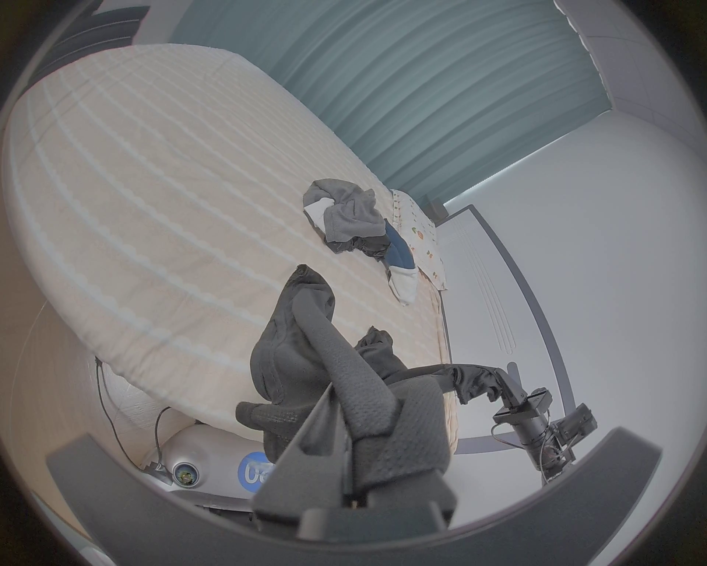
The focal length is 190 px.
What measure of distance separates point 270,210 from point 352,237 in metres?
0.224

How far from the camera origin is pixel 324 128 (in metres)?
0.961

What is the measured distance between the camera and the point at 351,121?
47.98 inches

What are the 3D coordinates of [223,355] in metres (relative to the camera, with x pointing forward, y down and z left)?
(0.225, 0.101, 0.179)

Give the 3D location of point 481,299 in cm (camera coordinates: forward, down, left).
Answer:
(80.2, 8.3, -61.4)

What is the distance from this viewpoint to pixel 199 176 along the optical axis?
0.285m

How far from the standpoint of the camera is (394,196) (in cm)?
123.1

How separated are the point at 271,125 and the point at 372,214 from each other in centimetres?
52.8

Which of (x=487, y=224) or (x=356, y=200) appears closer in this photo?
(x=356, y=200)

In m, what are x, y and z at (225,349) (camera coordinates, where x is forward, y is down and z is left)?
(0.230, 0.094, 0.178)

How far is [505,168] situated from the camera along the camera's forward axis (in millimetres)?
1201

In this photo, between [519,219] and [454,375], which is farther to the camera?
[519,219]

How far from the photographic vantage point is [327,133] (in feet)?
3.126

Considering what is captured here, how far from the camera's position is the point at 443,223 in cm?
136.6

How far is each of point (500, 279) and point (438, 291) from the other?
0.338 metres

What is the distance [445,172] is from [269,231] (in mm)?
1665

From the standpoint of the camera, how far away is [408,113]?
111.1cm

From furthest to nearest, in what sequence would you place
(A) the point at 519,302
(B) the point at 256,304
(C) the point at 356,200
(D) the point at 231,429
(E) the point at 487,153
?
1. (E) the point at 487,153
2. (A) the point at 519,302
3. (C) the point at 356,200
4. (B) the point at 256,304
5. (D) the point at 231,429

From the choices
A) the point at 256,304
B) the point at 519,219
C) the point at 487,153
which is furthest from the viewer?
the point at 487,153

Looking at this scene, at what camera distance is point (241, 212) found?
33.6 cm

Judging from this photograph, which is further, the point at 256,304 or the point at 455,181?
the point at 455,181

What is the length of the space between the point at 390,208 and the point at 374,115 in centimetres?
83.8

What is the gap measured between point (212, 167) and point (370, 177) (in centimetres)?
99.3
